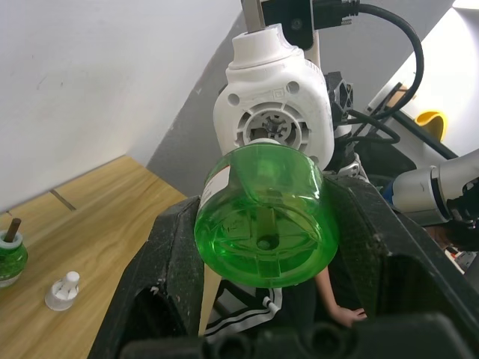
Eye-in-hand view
Does the width of the cap exceed 1 centimeter? Yes or no?
Yes.
Calculate the distance from the cap to the bottle. Reply in plain English.
Estimated: 27.8 centimeters.
Report the longest visible dimension of the cap. Reply in plain English.
Looks like 4.1 centimeters.
Work out how far the cap is from the camera's viewpoint. Reply in plain English.
It's about 27.8 centimeters away.
How far away does the bottle sit from the point where this was shot? Reply in plain English.
The camera is 8.6 centimeters from the bottle.
